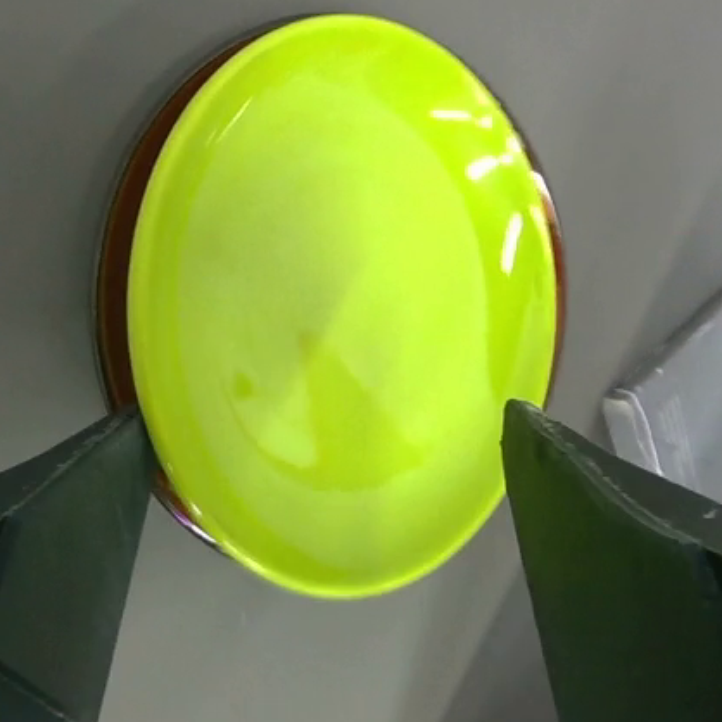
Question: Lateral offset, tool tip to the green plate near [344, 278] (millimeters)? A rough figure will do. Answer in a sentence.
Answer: The arm's lateral step to align the jaws with the green plate is 5 mm to the right.

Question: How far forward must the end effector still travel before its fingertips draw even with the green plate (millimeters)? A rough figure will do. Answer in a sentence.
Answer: Counting only the direction the gripper points, the green plate is ahead of the jaw tips by 56 mm.

